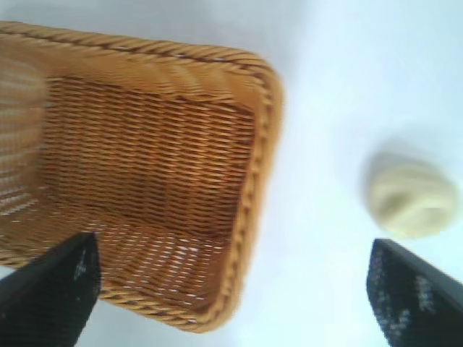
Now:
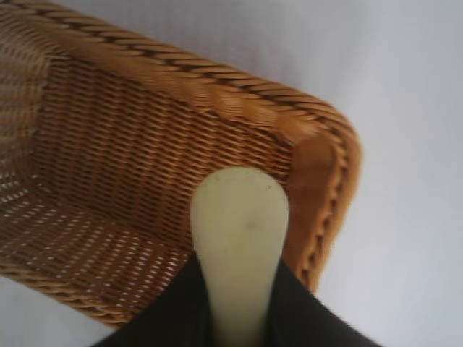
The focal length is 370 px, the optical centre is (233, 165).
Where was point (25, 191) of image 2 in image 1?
[34, 201]
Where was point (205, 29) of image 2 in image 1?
[164, 30]
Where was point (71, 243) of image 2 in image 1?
[68, 235]
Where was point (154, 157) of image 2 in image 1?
[136, 149]
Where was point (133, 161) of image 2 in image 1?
[119, 156]
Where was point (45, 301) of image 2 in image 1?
hidden
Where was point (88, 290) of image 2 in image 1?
hidden
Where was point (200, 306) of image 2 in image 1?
on the gripper
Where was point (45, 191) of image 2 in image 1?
[52, 198]
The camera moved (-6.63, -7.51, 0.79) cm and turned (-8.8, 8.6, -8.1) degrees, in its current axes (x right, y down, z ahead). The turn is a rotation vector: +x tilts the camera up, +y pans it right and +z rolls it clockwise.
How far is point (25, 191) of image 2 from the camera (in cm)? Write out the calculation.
Same point in image 1: (34, 201)
Lens distortion: small
With the camera's turn undone = (34, 201) rotated by (8.8, -8.6, 8.1) degrees = (-44, 109)
Disparity in y = 109 - 191 = -82 px
Pixels from centre = 109 - 165 = -56 px
Depth = (focal length · move down - pixels from centre · move ahead) / disparity = (370 · (-7.51) - (-56) · 0.79) / (-82) = (-2778.7 - (-44.24)) / (-82) = -2734.46 / (-82) = 33.3 cm
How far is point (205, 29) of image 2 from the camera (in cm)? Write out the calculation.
Same point in image 1: (164, 30)
Lens distortion: small
With the camera's turn undone = (164, 30) rotated by (8.8, -8.6, 8.1) degrees = (124, -59)
Disparity in y = -59 - 29 = -88 px
Pixels from centre = -59 - 165 = -224 px
Depth = (focal length · move down - pixels from centre · move ahead) / disparity = (370 · (-7.51) - (-224) · 0.79) / (-88) = (-2778.7 - (-176.96)) / (-88) = -2601.74 / (-88) = 29.6 cm
